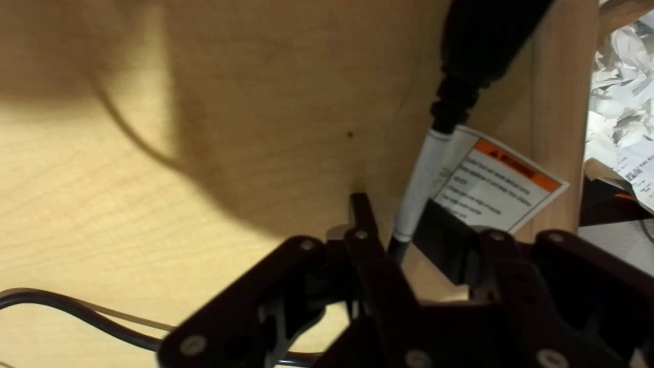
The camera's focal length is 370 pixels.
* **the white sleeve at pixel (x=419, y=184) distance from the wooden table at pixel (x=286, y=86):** 6.5 centimetres
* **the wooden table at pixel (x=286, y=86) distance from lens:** 15.0 centimetres
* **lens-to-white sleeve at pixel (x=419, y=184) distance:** 13.7 centimetres
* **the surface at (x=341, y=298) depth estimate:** 12.4 centimetres
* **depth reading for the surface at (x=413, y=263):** 19.5 centimetres
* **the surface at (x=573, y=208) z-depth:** 16.6 centimetres
